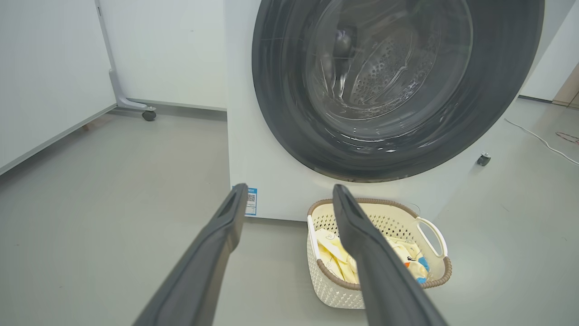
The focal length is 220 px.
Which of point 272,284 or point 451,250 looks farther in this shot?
point 451,250

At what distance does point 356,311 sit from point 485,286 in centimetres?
37.9

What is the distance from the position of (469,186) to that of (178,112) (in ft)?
4.769

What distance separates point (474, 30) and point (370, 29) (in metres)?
0.167

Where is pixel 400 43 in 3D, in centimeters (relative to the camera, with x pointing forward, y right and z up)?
(40.7, 20.8, 21.5)

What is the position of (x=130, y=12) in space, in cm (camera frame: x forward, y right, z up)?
(88.2, -65.4, 60.6)

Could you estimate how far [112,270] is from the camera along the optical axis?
49.2 centimetres

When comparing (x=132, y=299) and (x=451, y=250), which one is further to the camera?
(x=451, y=250)

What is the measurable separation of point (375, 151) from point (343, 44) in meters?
0.224

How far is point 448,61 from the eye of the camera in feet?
1.310

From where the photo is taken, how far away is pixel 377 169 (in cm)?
48.3

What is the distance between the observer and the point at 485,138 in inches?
18.75

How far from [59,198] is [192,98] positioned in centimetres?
65.2

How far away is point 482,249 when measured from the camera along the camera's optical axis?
0.666 m

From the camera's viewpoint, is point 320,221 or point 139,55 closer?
point 320,221

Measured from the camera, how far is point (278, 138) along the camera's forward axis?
1.493ft

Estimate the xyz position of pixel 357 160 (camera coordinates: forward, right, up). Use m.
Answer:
(0.478, 0.148, -0.005)

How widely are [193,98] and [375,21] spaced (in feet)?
3.106

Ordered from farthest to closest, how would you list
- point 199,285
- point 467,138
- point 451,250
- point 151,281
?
point 451,250
point 151,281
point 467,138
point 199,285

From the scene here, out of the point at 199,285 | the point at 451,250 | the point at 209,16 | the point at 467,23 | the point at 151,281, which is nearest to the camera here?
the point at 199,285

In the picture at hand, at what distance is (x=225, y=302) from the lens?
468mm

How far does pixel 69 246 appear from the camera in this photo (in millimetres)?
523

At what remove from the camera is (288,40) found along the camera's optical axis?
368 millimetres
